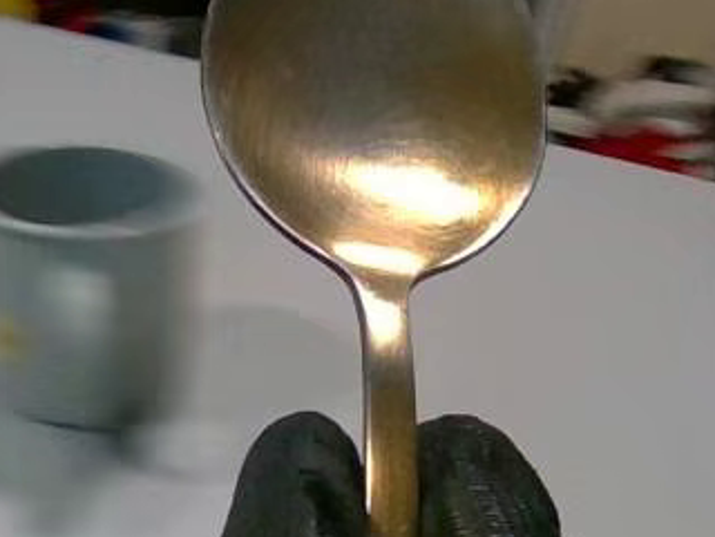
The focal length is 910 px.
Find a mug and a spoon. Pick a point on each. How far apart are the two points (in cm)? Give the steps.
Mug: at (54, 343), depth ≈ 29.0 cm
Spoon: at (372, 81), depth ≈ 12.4 cm
Gap across the image ≈ 9.4 cm
Depth gap = 29.0 - 12.4 = 16.6 cm
Distance = sqrt(gap across the image^2 + depth gap^2) = sqrt(9.4^2 + 16.6^2) = 19.1 cm
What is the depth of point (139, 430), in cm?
33.8
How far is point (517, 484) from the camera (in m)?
0.081
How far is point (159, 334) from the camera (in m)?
0.312
